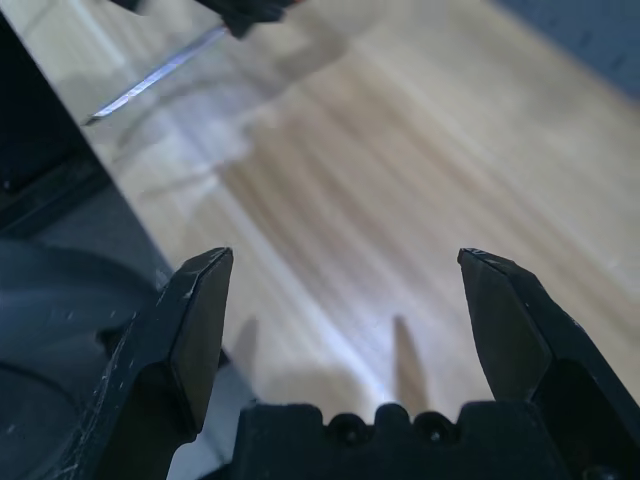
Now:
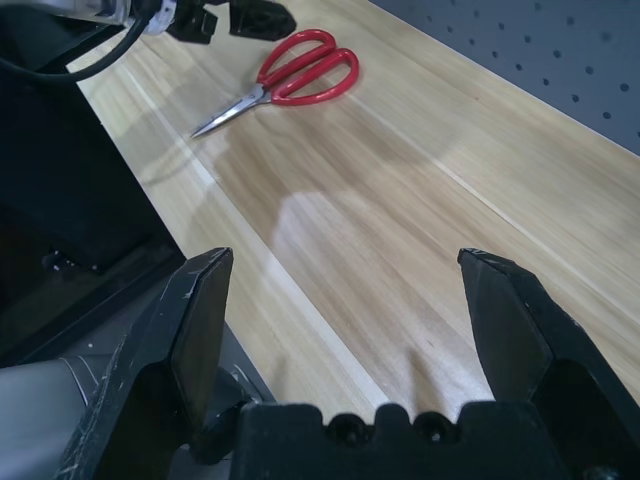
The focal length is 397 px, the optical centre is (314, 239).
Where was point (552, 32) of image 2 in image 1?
out of view
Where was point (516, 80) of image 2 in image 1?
out of view
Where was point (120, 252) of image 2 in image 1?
[37, 169]
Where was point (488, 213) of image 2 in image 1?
[401, 93]
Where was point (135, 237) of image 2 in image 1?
[54, 153]
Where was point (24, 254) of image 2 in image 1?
out of view
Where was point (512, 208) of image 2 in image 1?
[424, 89]
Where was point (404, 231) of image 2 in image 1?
[316, 107]
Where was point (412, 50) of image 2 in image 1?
out of view
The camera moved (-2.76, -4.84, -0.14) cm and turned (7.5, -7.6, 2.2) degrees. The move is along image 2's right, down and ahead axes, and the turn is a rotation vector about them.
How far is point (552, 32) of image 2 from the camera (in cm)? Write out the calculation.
In image 1: out of view, so can't triangulate
Estimated depth ≈ 26.5 cm
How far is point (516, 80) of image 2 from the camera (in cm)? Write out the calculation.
In image 1: out of view, so can't triangulate
Estimated depth ≈ 31.2 cm
